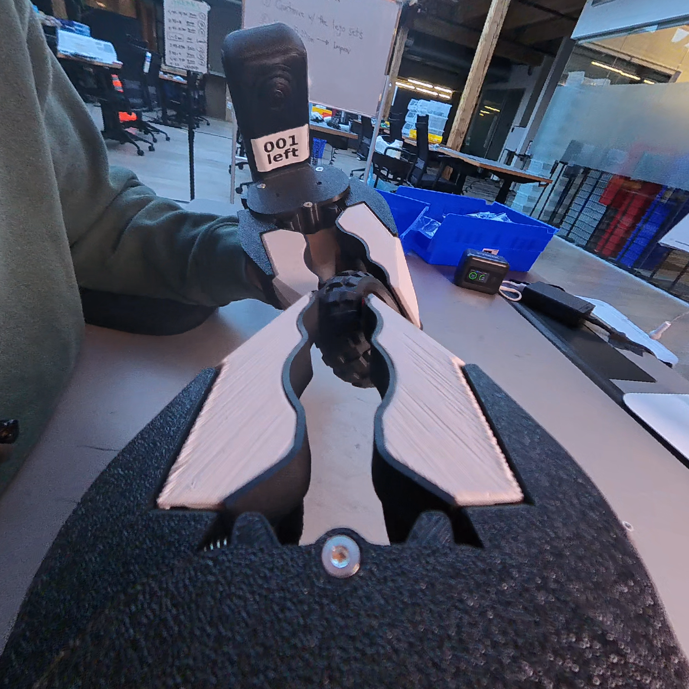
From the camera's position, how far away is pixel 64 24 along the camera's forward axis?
420.8 centimetres

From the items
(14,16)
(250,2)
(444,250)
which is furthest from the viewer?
(250,2)

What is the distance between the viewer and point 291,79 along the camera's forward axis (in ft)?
0.622

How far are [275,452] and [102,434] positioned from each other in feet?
0.763

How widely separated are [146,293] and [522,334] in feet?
1.593

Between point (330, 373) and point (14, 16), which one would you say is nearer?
point (14, 16)

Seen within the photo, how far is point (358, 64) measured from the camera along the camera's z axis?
2.120 meters

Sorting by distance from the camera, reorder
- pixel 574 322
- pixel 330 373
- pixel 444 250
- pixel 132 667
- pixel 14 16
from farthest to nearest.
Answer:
pixel 444 250, pixel 574 322, pixel 330 373, pixel 14 16, pixel 132 667

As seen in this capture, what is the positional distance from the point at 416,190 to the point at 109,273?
0.665m

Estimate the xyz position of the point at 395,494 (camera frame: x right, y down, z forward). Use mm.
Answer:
(11, 31, 74)

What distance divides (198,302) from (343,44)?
2462 millimetres

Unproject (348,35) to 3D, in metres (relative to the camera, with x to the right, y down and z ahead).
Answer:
(0.027, -1.857, 2.026)

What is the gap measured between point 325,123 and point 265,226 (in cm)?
330.3

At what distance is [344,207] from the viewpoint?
0.236m

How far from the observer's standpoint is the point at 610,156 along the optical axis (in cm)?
430.0

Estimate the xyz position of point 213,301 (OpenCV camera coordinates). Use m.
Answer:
(-0.129, -0.044, 0.345)

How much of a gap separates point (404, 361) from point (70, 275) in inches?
11.44

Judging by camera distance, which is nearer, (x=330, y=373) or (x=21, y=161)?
(x=21, y=161)

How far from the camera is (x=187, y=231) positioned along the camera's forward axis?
0.319 m

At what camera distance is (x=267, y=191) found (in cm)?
23.8

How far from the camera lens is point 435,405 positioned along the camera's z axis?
8.4 cm

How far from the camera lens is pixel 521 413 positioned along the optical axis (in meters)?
0.082

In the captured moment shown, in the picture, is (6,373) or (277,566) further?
(6,373)
